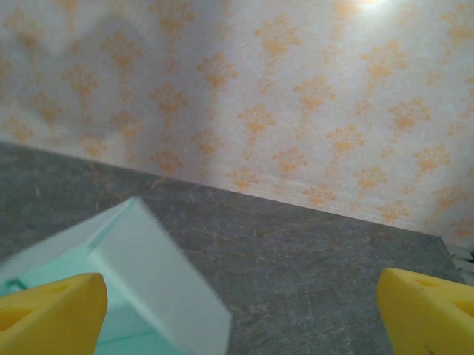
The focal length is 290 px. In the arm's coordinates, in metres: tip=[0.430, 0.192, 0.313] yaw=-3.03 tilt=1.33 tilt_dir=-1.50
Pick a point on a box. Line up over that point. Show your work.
Box: at (159, 277)
Where the gripper would land: below the picture
Gap right in the picture ≈ -0.033 m
Gap up in the picture ≈ 0.031 m
Picture right, in the arm's axes = (cos(yaw), sin(yaw)) = (cos(-3.03), sin(-3.03)) = (-0.994, -0.111)
Picture up, in the arm's axes = (-sin(yaw), cos(yaw)) = (0.111, -0.994)
Move = gap right · picture right + gap up · picture up = -0.033 · (-0.994, -0.111) + 0.031 · (0.111, -0.994) = (0.036, -0.027) m
Target = tip + move = (0.430, 0.192) + (0.036, -0.027) = (0.466, 0.165) m
Length of the move = √(0.036² + (-0.027)²) = 0.045 m
Lined up before the move (within 0.02 m)? 0.045 ≥ 0.02, so no
